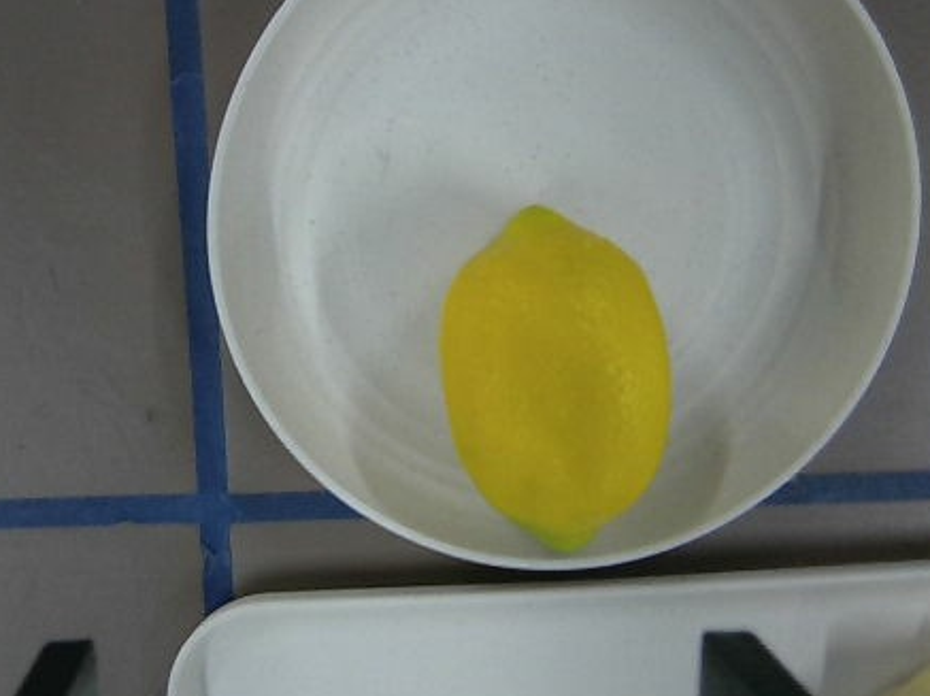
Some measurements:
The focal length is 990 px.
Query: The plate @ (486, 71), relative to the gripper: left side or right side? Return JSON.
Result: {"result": "right"}
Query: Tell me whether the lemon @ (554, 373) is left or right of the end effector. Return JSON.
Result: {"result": "right"}
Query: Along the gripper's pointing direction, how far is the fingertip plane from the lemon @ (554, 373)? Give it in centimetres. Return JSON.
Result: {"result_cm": 9.1}
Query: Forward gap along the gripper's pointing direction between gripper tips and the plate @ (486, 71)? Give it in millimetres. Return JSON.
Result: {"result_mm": 145}
